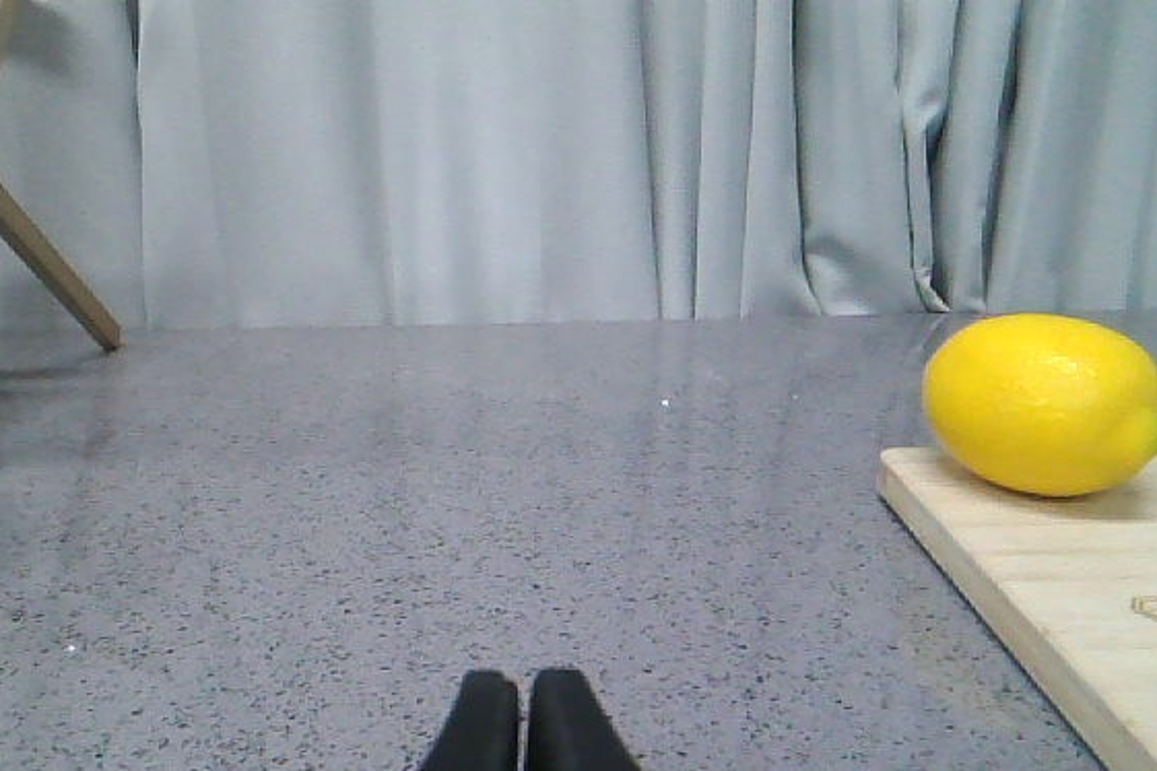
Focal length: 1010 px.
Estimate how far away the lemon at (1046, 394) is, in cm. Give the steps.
Actual span ~ 6.5 cm
Edges: (1046, 314), (1046, 495)
Apparent span = 495 - 314 = 181 px
Depth = focal length * actual span / apparent span = 1010 * 6.5 / 181 = 36.3 cm
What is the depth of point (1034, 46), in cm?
67.5
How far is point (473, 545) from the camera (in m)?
0.394
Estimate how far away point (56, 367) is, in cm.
65.4
